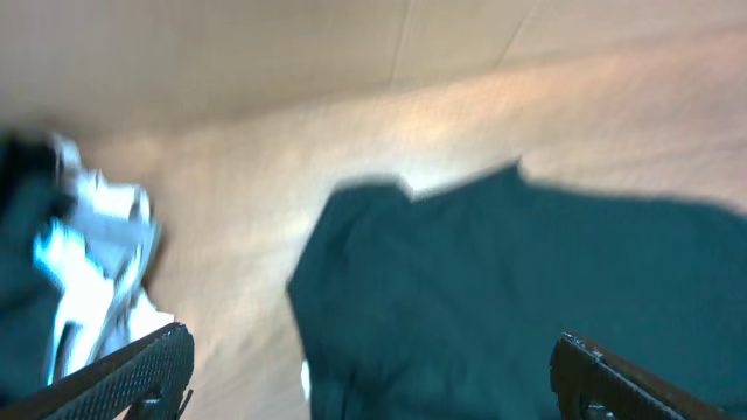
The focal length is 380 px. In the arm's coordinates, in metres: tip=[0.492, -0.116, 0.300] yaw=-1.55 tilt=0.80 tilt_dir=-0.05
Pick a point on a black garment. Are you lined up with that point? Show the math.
Black garment: at (32, 200)
Spot straight below the gripper: (352, 344)
Gap right in the picture ~ -0.248 m
Gap up in the picture ~ 0.101 m
Picture right, in the arm's axes = (cos(yaw), sin(yaw)) = (cos(-1.55), sin(-1.55)) = (0.021, -1.000)
Picture up, in the arm's axes = (-sin(yaw), cos(yaw)) = (1.000, 0.021)
Move = gap right * picture right + gap up * picture up = -0.248 * (0.021, -1.000) + 0.101 * (1.000, 0.021) = (0.096, 0.250) m
Goal = tip + move = (0.492, -0.116) + (0.096, 0.250) = (0.588, 0.134) m
Distance to move = sqrt(0.096**2 + 0.250**2) = 0.268 m
Lined up (within 0.02 m)? 0.268 >= 0.02, so no
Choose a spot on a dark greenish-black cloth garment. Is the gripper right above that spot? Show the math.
Dark greenish-black cloth garment: at (445, 281)
Spot straight below the gripper: (352, 344)
Gap right in the picture ~ 0.097 m
Gap up in the picture ~ 0.063 m
Picture right, in the arm's axes = (cos(yaw), sin(yaw)) = (cos(-1.55), sin(-1.55)) = (0.021, -1.000)
Picture up, in the arm's axes = (-sin(yaw), cos(yaw)) = (1.000, 0.021)
Move = gap right * picture right + gap up * picture up = 0.097 * (0.021, -1.000) + 0.063 * (1.000, 0.021) = (0.065, -0.096) m
Goal = tip + move = (0.492, -0.116) + (0.065, -0.096) = (0.557, -0.212) m
Distance to move = sqrt(0.065**2 + (-0.096)**2) = 0.116 m
Lined up (within 0.02 m)? 0.116 >= 0.02, so no
